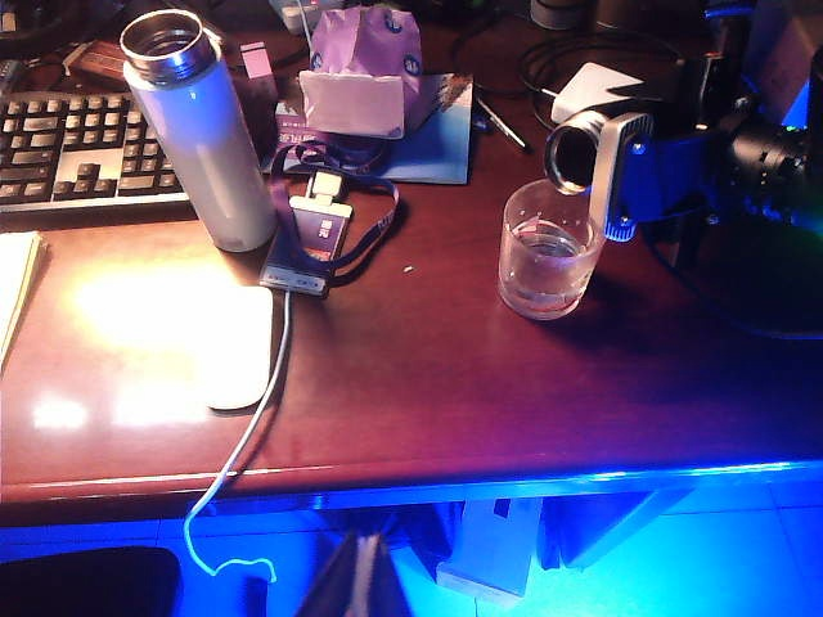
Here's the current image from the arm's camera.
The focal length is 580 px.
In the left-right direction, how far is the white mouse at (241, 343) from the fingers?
left: 14.4 cm
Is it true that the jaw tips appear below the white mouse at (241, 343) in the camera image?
yes
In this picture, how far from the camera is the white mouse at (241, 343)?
around 48.3 cm
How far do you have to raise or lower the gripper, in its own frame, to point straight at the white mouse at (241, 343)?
down: 17.9 cm
